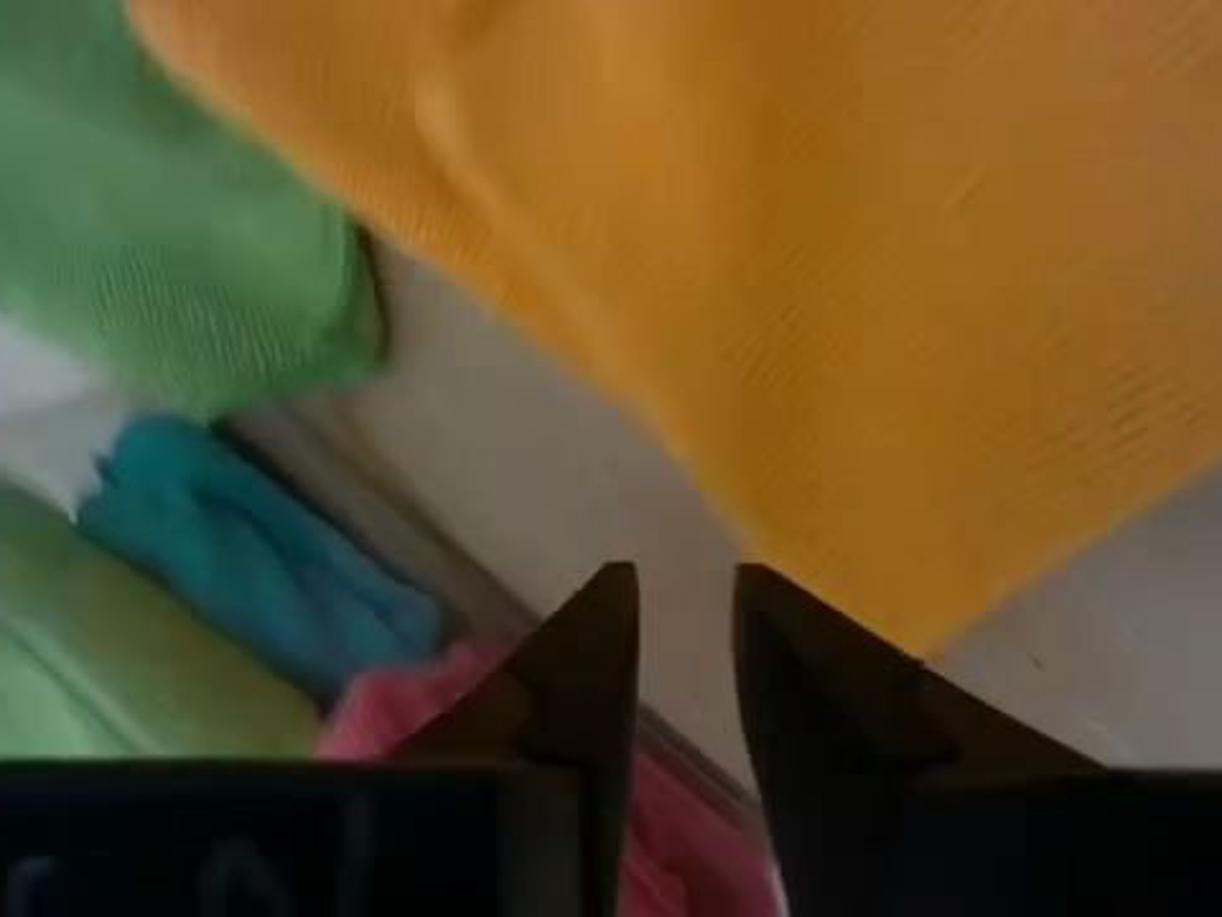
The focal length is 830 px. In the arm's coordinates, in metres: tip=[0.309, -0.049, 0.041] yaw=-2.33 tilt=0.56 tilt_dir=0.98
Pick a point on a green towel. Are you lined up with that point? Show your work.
Green towel: pixel (11, 143)
Where the gripper would land: (768, 536)
Offset right in the image ~ -0.159 m
Offset up in the image ~ 0.053 m
Image right, in the arm's axes = (cos(yaw), sin(yaw)) = (cos(-2.33), sin(-2.33)) = (-0.688, -0.725)
Image up, in the arm's axes = (-sin(yaw), cos(yaw)) = (0.725, -0.688)
Move = offset right * image right + offset up * image up = -0.159 * (-0.688, -0.725) + 0.053 * (0.725, -0.688) = (0.148, 0.079) m
New position = tip + move = (0.309, -0.049) + (0.148, 0.079) = (0.457, 0.030) m
Distance to move = sqrt(0.148**2 + 0.079**2) = 0.168 m
Lined up (within 0.02 m)? 0.168 >= 0.02, so no
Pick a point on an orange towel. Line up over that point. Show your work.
Orange towel: pixel (961, 250)
Where the gripper would land: (768, 536)
Offset right in the image ~ 0.020 m
Offset up in the image ~ 0.044 m
Image right, in the arm's axes = (cos(yaw), sin(yaw)) = (cos(-2.33), sin(-2.33)) = (-0.688, -0.725)
Image up, in the arm's axes = (-sin(yaw), cos(yaw)) = (0.725, -0.688)
Move = offset right * image right + offset up * image up = 0.020 * (-0.688, -0.725) + 0.044 * (0.725, -0.688) = (0.018, -0.045) m
New position = tip + move = (0.309, -0.049) + (0.018, -0.045) = (0.327, -0.094) m
Distance to move = sqrt(0.018**2 + (-0.045)**2) = 0.048 m
Lined up before moving (within 0.02 m)? 0.048 >= 0.02, so no
